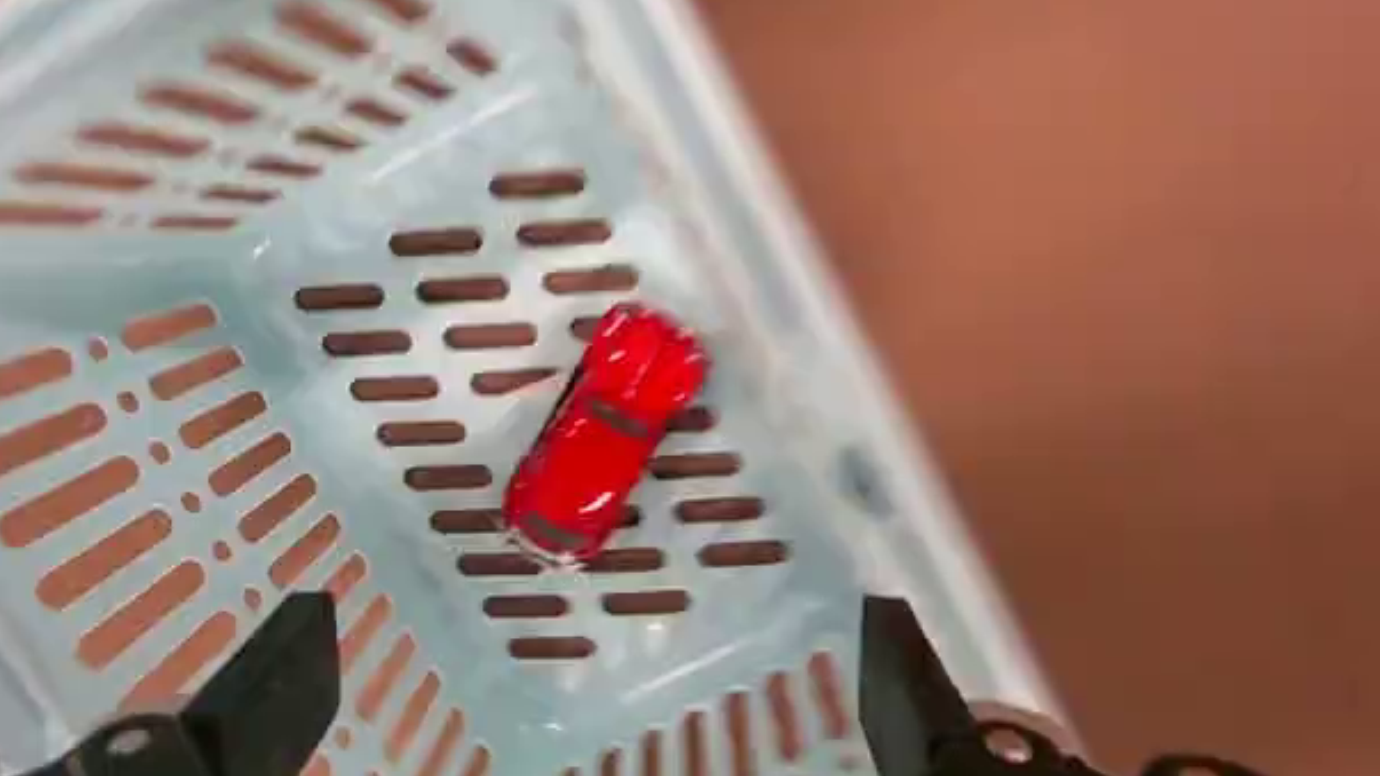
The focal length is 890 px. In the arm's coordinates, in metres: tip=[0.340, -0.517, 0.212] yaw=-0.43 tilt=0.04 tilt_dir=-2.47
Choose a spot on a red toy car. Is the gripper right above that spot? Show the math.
Red toy car: at (644, 365)
Spot straight below the gripper: (645, 384)
Gap right in the picture ≈ 0.000 m
Gap up in the picture ≈ 0.007 m
Picture right, in the arm's axes = (cos(yaw), sin(yaw)) = (cos(-0.43), sin(-0.43)) = (0.909, -0.417)
Picture up, in the arm's axes = (-sin(yaw), cos(yaw)) = (0.417, 0.909)
Move = gap right × picture right + gap up × picture up = 0.000 × (0.909, -0.417) + 0.007 × (0.417, 0.909) = (0.003, 0.006) m
New position = tip + move = (0.340, -0.517) + (0.003, 0.006) = (0.343, -0.511) m
Length of the move = √(0.003² + 0.006²) = 0.007 m
Lined up (within 0.02 m)? 0.007 < 0.02, so yes
